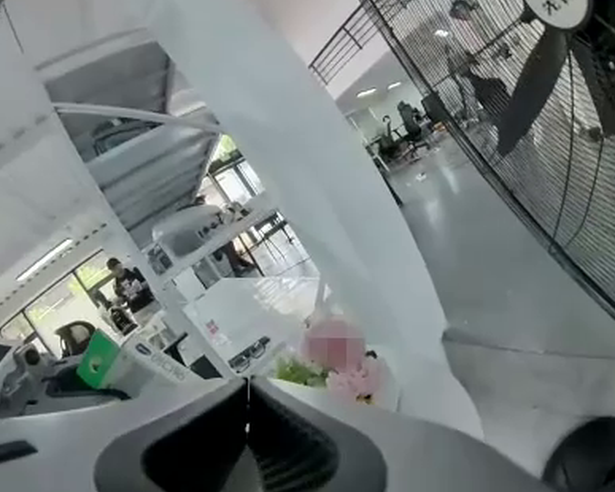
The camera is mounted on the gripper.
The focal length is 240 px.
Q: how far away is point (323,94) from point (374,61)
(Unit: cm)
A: About 574.0 cm
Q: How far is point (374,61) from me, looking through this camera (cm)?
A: About 476.1 cm
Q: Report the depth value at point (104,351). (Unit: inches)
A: About 5.2 in
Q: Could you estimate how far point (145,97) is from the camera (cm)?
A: About 94.1 cm
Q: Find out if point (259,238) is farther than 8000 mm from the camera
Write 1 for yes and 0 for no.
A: 0
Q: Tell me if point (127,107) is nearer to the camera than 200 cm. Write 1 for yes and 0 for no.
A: 1
